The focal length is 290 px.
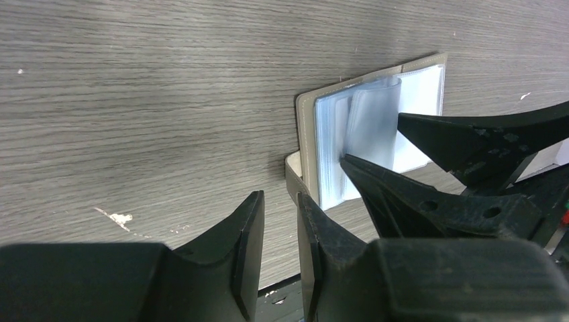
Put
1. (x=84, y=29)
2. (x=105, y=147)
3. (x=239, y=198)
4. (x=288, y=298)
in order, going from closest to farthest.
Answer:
1. (x=84, y=29)
2. (x=105, y=147)
3. (x=239, y=198)
4. (x=288, y=298)

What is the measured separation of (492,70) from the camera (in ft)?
1.05

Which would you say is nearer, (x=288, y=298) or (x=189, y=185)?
(x=189, y=185)

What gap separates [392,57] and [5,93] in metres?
0.23

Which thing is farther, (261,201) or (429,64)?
(429,64)

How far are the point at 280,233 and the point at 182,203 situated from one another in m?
0.09

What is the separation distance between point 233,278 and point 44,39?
0.416 feet

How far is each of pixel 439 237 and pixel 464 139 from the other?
0.09 m

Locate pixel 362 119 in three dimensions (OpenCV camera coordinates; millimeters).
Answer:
(59, -32, 218)

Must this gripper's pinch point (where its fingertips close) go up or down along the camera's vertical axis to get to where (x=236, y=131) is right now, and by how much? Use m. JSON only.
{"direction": "up", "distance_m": 0.037}

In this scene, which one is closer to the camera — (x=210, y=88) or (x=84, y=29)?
(x=84, y=29)

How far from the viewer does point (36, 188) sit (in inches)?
5.26

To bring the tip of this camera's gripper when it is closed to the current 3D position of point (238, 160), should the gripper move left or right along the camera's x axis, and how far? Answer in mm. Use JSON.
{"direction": "left", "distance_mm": 26}

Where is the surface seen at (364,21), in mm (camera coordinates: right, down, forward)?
(56, -97, 200)

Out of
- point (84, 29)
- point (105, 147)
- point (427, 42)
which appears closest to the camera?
point (84, 29)

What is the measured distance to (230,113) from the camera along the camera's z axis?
17.2cm

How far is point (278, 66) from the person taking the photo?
177 mm

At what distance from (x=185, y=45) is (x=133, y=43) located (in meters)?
0.02

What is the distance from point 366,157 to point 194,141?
13.6 cm

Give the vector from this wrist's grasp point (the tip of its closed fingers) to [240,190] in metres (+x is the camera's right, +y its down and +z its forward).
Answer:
(-0.027, 0.001, 0.048)

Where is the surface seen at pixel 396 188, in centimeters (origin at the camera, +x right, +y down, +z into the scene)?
(6.8, 1.6, 17.5)

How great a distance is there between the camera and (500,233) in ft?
0.38

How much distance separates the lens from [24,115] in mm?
122

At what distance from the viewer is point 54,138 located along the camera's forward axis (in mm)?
130

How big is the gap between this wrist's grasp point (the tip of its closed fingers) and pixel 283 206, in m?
0.08

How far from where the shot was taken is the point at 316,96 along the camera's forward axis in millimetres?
199

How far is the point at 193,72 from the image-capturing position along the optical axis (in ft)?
0.50
